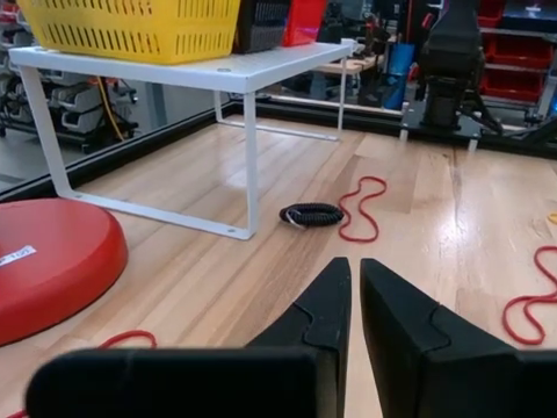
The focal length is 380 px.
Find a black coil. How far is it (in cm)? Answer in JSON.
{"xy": [308, 214], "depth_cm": 35.5}
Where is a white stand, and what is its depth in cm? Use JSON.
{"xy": [240, 74], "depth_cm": 26.5}
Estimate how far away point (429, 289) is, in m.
0.282
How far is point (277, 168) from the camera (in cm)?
47.4
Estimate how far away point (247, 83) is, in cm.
26.2
